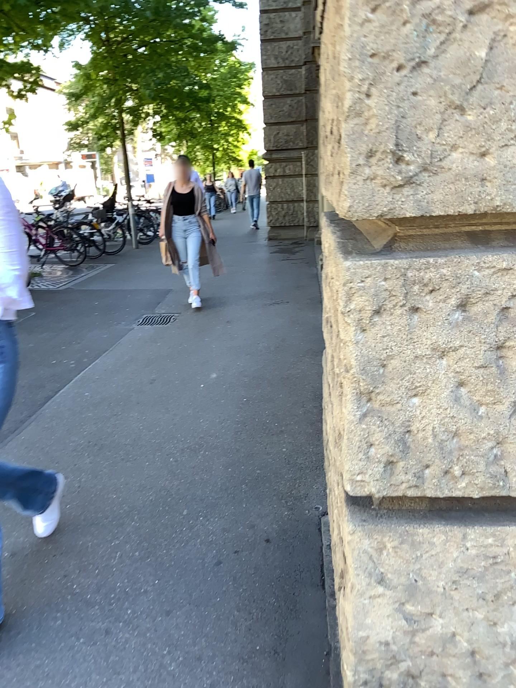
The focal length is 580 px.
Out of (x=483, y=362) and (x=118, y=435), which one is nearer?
(x=483, y=362)

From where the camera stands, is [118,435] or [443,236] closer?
[443,236]

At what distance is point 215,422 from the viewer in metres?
3.40

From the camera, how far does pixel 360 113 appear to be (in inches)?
34.5

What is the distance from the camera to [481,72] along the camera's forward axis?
2.82 feet

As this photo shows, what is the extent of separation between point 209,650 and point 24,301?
1.19m

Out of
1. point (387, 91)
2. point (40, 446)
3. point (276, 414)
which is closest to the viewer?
point (387, 91)

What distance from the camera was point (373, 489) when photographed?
1.06 m

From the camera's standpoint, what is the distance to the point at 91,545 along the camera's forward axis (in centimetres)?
228

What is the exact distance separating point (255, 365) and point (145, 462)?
1584 mm

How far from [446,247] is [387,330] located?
0.18 metres

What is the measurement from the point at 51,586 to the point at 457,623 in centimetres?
150

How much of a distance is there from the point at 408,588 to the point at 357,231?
70cm

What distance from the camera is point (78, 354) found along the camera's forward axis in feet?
16.0

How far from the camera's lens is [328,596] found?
6.42 feet

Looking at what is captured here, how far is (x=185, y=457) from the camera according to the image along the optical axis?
2982 millimetres

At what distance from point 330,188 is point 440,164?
0.36 meters

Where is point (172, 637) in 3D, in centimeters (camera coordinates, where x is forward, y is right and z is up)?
(182, -27, -93)

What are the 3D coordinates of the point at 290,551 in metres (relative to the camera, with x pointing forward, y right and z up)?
(2.21, 0.12, -0.80)

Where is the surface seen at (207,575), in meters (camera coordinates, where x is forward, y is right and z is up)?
(2.09, -0.19, -0.85)

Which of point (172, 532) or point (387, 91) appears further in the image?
point (172, 532)

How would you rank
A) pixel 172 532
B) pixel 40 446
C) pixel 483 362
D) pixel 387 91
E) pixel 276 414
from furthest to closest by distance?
pixel 276 414, pixel 40 446, pixel 172 532, pixel 483 362, pixel 387 91

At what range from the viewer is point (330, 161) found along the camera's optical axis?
123 centimetres
